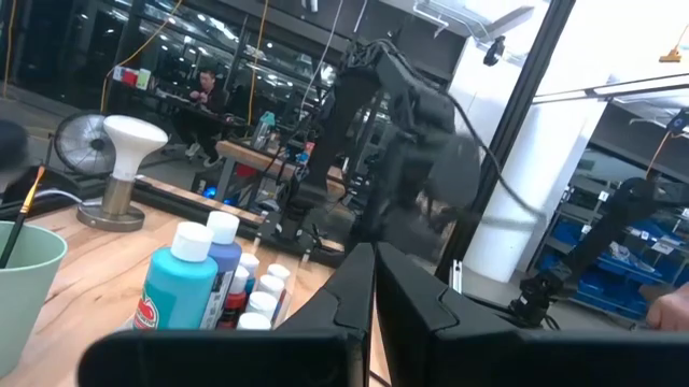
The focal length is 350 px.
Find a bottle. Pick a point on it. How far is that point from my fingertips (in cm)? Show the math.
Where the fingertips would meet: at (379, 257), depth ≈ 11.0 cm
Bottle: at (183, 270), depth ≈ 25.9 cm
Ahead = object depth − fingertip depth = 25.9 − 11.0 = 14.9 cm
Right of the fingertips ≈ -13.2 cm
Down from the fingertips ≈ 3.6 cm
Total distance = √(ahead² + right² + down²) = √(14.9² + (-13.2)² + 3.6²) = 20.2 cm
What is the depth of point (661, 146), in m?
4.010
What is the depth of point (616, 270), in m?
3.917
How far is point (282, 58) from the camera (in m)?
3.744
